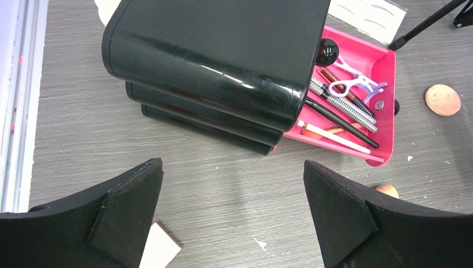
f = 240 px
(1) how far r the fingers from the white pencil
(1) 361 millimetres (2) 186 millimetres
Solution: 2
